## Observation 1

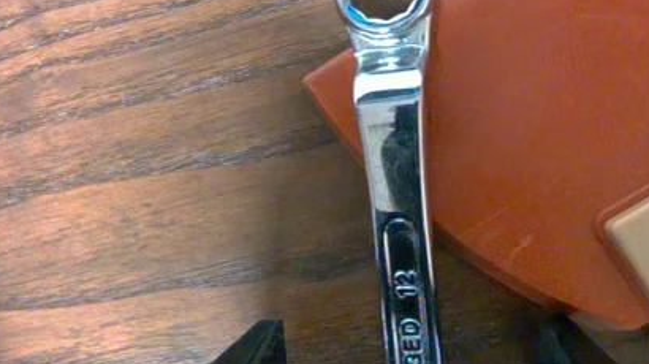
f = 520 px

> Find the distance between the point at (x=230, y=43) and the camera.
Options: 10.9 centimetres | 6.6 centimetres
10.9 centimetres
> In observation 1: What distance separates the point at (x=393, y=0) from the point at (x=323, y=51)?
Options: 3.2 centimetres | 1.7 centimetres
1.7 centimetres
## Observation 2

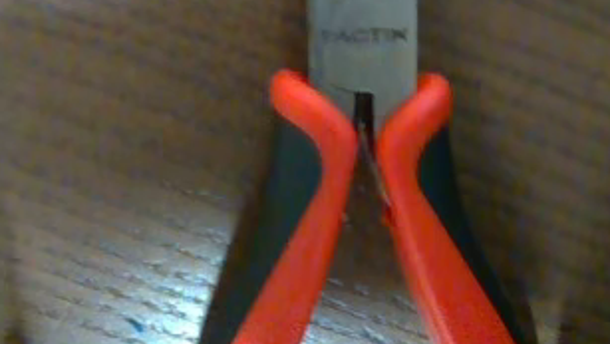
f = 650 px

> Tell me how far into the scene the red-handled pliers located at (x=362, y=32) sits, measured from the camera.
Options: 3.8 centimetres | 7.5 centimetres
7.5 centimetres
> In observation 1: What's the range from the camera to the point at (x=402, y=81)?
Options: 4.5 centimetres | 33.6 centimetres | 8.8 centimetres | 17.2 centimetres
8.8 centimetres
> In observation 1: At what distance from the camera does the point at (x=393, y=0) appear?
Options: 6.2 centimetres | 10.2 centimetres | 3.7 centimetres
10.2 centimetres
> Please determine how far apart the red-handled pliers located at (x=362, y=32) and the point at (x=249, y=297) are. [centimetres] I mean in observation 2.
3.5 centimetres.
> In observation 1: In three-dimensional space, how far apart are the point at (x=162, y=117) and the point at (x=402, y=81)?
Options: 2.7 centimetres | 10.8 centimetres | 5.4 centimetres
5.4 centimetres
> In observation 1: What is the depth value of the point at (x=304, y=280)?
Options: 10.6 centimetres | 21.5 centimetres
10.6 centimetres
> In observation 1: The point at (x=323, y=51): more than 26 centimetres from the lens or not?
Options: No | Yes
No
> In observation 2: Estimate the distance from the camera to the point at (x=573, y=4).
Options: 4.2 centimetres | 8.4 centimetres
8.4 centimetres
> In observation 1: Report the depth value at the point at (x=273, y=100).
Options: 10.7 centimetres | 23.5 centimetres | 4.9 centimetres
10.7 centimetres
